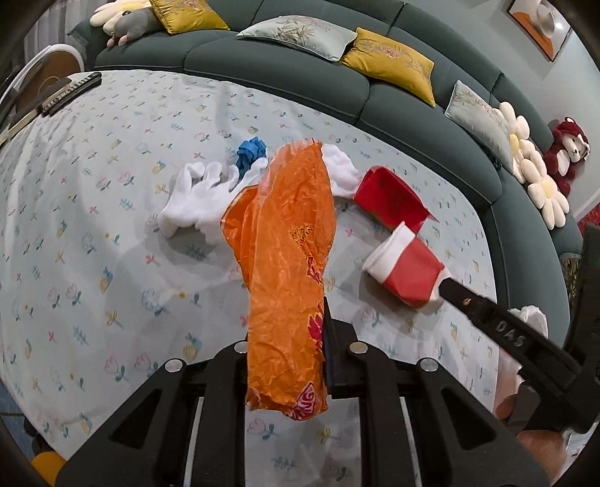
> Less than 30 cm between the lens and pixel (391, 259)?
yes
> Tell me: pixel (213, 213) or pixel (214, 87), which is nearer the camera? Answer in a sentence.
Pixel (213, 213) is nearer the lens.
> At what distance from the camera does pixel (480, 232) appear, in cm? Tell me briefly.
33.8 cm from the camera.
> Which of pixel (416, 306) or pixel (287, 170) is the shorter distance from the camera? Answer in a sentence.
Pretty sure it's pixel (287, 170).
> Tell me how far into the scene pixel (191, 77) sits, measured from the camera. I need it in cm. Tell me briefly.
Estimated at 32.9 cm.
